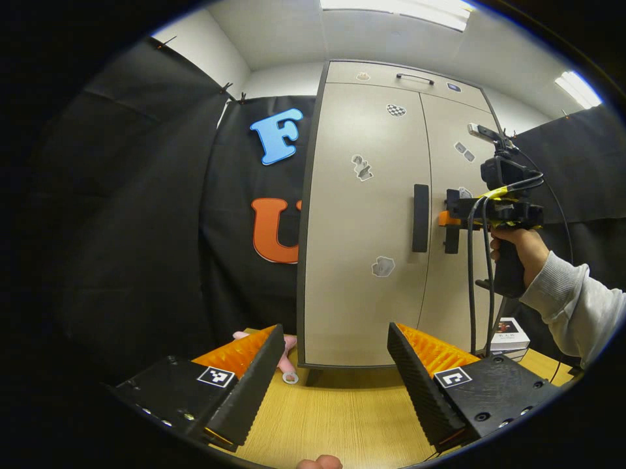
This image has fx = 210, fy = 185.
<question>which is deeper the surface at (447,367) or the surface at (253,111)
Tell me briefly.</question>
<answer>The surface at (253,111).</answer>
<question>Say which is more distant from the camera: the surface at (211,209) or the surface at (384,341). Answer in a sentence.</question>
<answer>The surface at (211,209) sits farther back.</answer>
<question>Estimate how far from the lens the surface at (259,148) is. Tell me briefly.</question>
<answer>Roughly 86.4 cm.</answer>
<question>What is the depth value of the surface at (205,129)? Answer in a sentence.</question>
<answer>It's about 70.4 cm away.</answer>
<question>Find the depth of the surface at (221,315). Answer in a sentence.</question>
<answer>It's 85.2 cm away.</answer>
